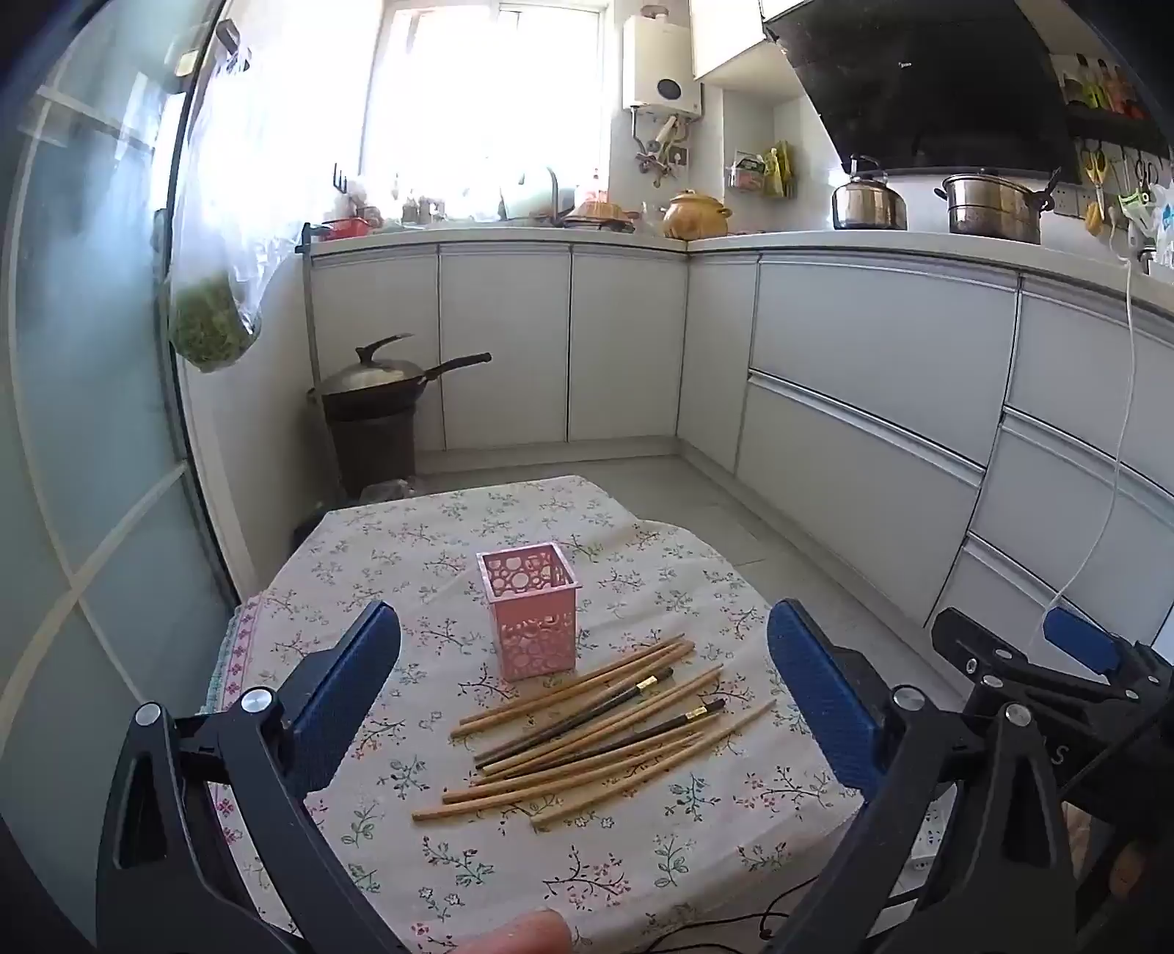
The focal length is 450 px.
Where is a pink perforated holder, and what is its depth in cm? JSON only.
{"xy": [527, 637], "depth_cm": 36.7}
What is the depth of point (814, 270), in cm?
84.6
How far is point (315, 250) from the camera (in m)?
1.012
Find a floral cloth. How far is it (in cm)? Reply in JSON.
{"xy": [674, 842], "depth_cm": 23.5}
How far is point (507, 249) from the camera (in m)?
1.206
